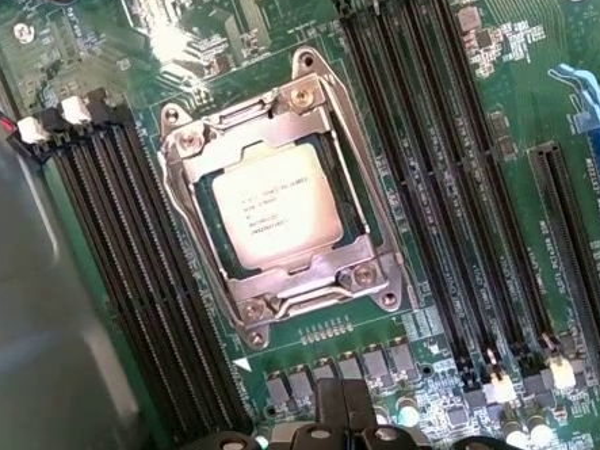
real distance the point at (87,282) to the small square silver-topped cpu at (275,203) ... 92mm
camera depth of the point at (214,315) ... 221mm
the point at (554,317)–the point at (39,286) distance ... 196mm
